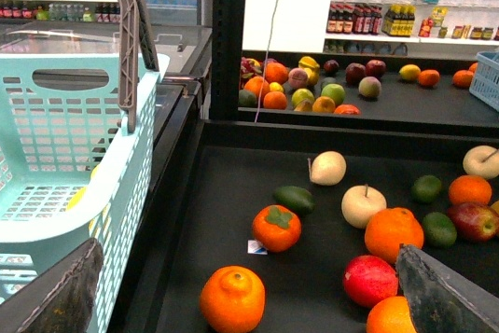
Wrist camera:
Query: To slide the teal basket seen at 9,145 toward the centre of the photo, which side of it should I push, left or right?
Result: Left
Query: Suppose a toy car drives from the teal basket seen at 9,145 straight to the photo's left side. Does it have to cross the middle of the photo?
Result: No
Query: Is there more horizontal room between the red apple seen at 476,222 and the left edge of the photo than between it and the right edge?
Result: Yes
